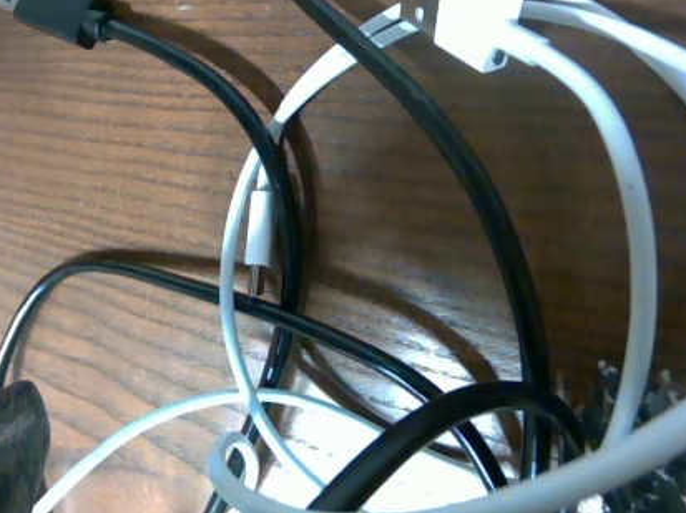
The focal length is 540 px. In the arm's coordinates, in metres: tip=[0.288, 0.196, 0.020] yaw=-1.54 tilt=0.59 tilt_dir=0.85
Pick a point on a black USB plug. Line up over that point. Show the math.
Black USB plug: at (52, 4)
Going straight down, the gripper lands at: (359, 389)
Error right in the image ≈ -0.080 m
Error up in the image ≈ 0.095 m
Image right, in the arm's axes = (cos(yaw), sin(yaw)) = (cos(-1.54), sin(-1.54)) = (0.031, -1.000)
Image up, in the arm's axes = (-sin(yaw), cos(yaw)) = (1.000, 0.031)
Move = error right * image right + error up * image up = -0.080 * (0.031, -1.000) + 0.095 * (1.000, 0.031) = (0.093, 0.083) m
Goal = tip + move = (0.288, 0.196) + (0.093, 0.083) = (0.381, 0.279) m
Distance to move = sqrt(0.093^2 + 0.083^2) = 0.125 m
Lined up to begin with (within 0.02 m)? 0.125 >= 0.02, so no
